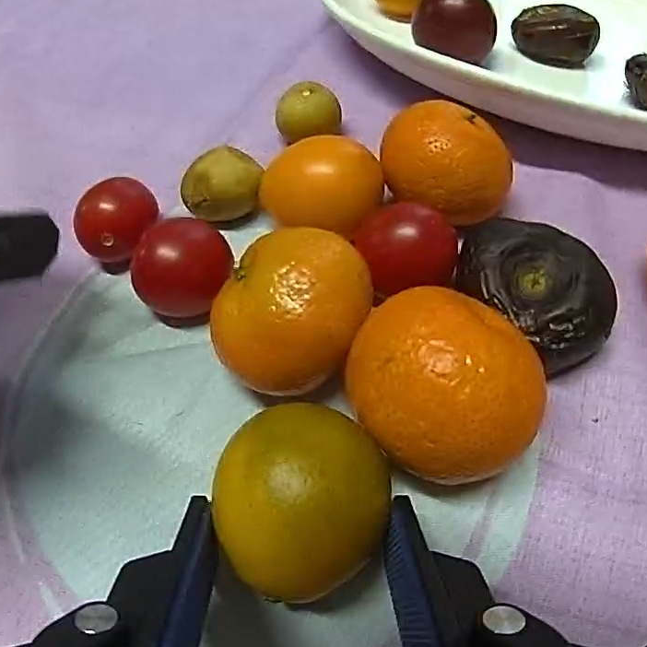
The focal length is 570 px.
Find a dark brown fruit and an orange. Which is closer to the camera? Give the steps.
Dark brown fruit: pixel (454, 21), depth ≈ 19.9 cm
Orange: pixel (444, 379), depth ≈ 11.0 cm
Compare the depths: 11.0 < 19.9
Answer: orange
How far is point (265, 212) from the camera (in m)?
0.191
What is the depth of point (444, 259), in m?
0.149
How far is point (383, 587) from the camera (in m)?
0.124
